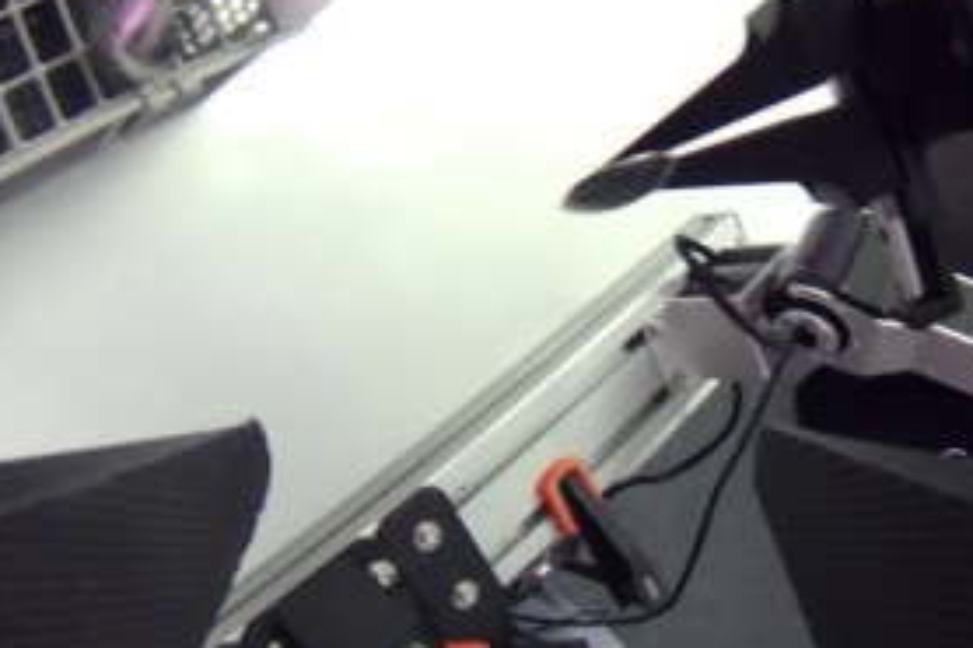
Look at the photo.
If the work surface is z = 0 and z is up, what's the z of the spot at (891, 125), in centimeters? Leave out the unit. 25.5
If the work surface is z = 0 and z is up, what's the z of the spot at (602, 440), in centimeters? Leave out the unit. 3.8
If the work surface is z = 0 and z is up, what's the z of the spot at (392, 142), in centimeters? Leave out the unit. 0.0
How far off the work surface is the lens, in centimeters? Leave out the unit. 36.0
